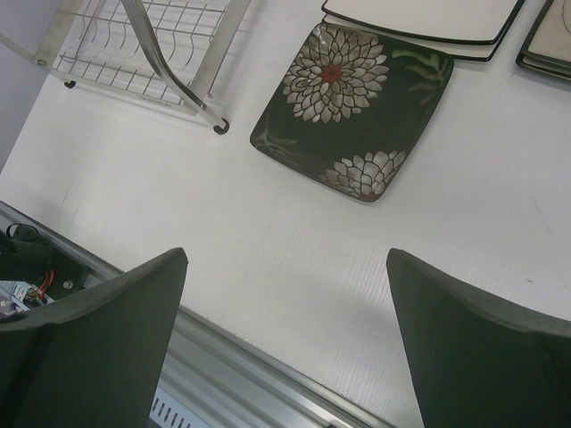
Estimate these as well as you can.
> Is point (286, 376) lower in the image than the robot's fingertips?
yes
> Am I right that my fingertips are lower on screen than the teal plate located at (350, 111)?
yes
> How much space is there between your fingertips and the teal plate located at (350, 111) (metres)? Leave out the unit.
0.326
